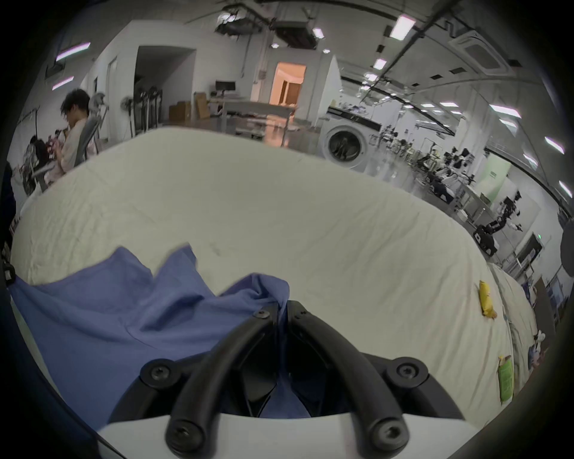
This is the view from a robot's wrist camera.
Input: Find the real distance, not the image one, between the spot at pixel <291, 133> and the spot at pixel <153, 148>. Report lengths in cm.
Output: 427.9 cm
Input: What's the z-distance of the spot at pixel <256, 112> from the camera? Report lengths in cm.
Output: 146.4 cm
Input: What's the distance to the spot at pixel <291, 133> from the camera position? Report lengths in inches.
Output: 161.0 in
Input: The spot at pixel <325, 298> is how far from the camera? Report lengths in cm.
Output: 22.5 cm
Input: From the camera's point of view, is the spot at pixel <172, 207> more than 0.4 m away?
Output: nope
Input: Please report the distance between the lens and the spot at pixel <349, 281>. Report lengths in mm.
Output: 251 mm
